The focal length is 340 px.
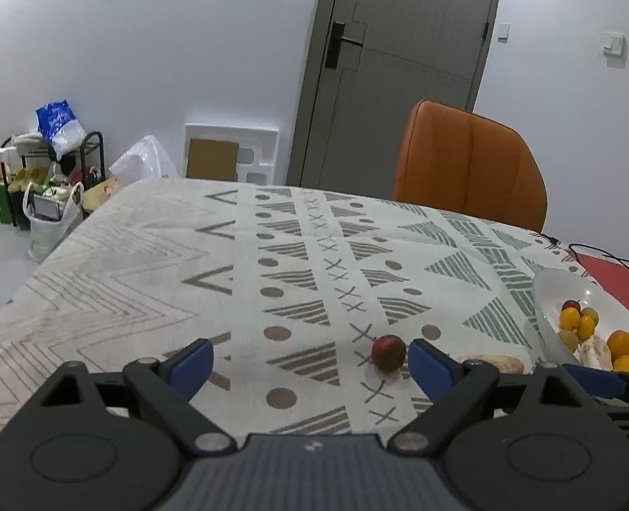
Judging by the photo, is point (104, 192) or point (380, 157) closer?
point (104, 192)

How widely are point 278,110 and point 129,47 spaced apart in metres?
0.834

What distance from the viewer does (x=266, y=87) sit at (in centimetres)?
143.9

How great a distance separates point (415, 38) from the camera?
1.347 m

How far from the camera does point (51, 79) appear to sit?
119.7cm

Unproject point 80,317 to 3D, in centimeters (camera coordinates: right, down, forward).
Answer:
(-17.2, 4.5, 20.3)

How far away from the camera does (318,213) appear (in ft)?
1.342

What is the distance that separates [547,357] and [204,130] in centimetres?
159.3

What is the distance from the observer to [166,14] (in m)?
1.166

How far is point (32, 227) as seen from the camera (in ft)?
3.926

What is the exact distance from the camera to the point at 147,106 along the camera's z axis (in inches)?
55.11

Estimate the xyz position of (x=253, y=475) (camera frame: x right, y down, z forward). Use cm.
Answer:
(-1.1, 3.8, 4.9)

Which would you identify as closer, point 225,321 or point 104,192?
point 225,321

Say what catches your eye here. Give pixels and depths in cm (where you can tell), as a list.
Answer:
- small dark red fruit (389,352): 21.8 cm
- red mat (626,277)
- white plate (548,286): 31.3 cm

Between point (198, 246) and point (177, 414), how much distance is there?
261 millimetres

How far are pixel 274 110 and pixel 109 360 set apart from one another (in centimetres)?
152.4

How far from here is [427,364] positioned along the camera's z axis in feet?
0.384
